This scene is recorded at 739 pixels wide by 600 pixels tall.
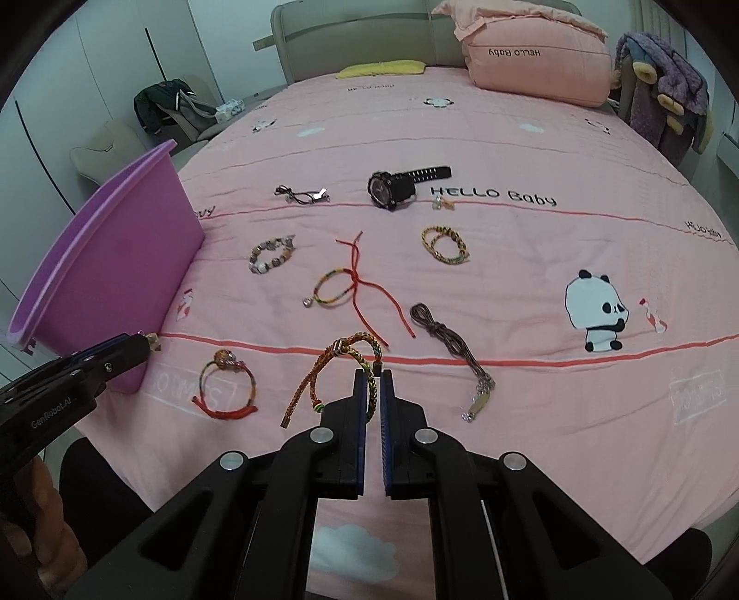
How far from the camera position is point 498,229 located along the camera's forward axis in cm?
32.0

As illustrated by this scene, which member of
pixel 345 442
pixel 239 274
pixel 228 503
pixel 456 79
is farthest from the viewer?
pixel 456 79

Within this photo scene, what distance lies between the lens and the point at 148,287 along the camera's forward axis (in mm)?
288

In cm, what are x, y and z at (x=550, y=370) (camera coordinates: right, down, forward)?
(15.6, 4.8, 21.0)

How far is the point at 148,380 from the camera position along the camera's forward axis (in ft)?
0.884

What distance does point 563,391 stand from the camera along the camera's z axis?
197mm

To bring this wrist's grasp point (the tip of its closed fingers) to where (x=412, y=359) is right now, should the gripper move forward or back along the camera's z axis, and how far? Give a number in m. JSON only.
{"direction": "forward", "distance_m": 0.106}

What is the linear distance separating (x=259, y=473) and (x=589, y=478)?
0.788 ft

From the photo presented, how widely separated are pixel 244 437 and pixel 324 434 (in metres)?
0.192

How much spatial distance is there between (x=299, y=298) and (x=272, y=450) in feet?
0.522

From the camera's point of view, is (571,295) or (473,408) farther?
(571,295)

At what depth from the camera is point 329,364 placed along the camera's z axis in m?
0.244

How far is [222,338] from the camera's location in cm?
28.6

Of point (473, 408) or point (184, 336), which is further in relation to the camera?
point (184, 336)

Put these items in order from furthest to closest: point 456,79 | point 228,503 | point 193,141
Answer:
point 193,141, point 456,79, point 228,503

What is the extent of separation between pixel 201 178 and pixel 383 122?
19.88 inches

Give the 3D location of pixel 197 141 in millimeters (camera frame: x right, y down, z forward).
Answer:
(-1009, -1009, 1185)

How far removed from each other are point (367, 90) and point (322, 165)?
0.725 meters

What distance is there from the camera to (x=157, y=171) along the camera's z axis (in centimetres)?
26.9

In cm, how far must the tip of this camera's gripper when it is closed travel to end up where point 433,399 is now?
10.1

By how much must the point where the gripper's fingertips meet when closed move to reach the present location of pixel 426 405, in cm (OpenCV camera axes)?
(4.1, 3.4, 8.2)

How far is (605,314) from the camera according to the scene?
229 millimetres

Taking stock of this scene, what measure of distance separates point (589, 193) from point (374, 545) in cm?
57.0

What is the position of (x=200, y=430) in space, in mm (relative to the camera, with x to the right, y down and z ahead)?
(-170, 114, 228)

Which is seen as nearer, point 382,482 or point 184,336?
point 382,482

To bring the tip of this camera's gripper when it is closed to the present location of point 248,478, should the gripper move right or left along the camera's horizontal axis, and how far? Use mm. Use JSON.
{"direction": "left", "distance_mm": 32}

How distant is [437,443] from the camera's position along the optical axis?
0.071m
